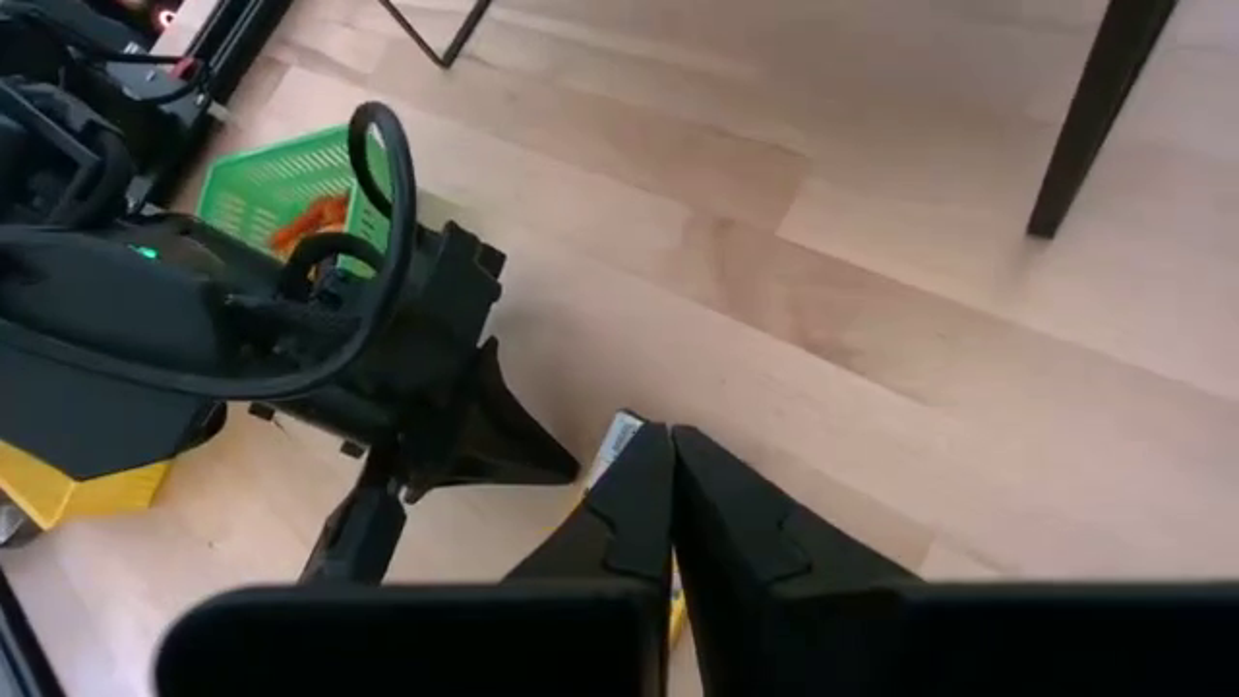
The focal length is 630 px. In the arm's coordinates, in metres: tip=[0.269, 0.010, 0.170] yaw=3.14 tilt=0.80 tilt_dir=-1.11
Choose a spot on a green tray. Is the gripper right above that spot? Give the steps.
Green tray: pixel (295, 188)
Where the gripper would land: (825, 519)
Error right in the image: about -0.343 m
Error up in the image: about 0.240 m
Image right, in the arm's axes = (cos(yaw), sin(yaw)) = (cos(3.14), sin(3.14)) = (-1.000, 0.002)
Image up, in the arm's axes = (-sin(yaw), cos(yaw)) = (-0.002, -1.000)
Move = error right * image right + error up * image up = -0.343 * (-1.000, 0.002) + 0.240 * (-0.002, -1.000) = (0.343, -0.241) m
New position = tip + move = (0.269, 0.010) + (0.343, -0.241) = (0.612, -0.231) m
Distance to move = sqrt(0.343^2 + (-0.241)^2) = 0.419 m
Lined up (within 0.02 m)? 0.419 >= 0.02, so no
